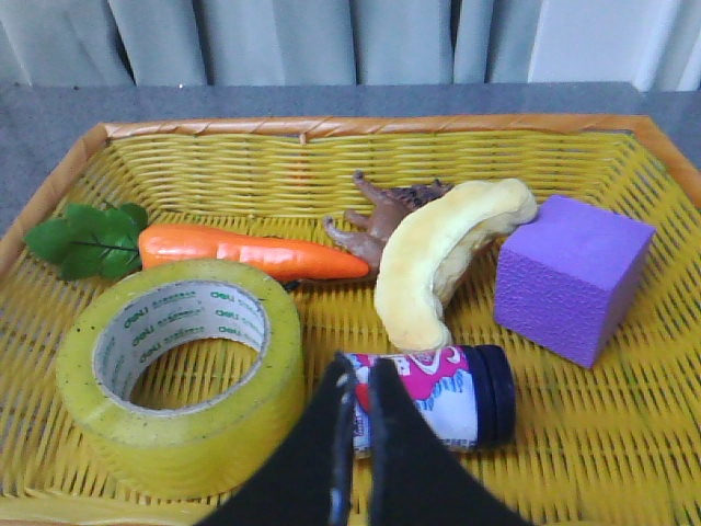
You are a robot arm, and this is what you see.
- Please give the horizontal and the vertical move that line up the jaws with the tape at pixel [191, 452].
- 68 mm to the left and 86 mm down should do it.
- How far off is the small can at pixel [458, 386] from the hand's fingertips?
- About 133 mm.
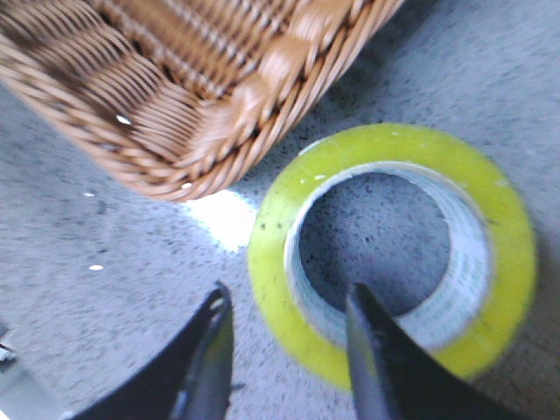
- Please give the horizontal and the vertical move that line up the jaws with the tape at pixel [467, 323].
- 74 mm to the right and 36 mm down should do it.
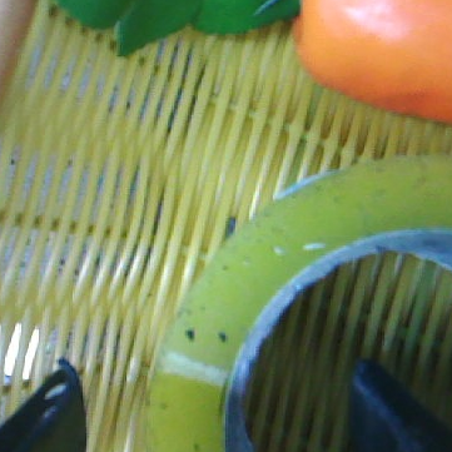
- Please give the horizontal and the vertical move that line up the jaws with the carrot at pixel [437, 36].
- 54 mm to the right and 65 mm up should do it.
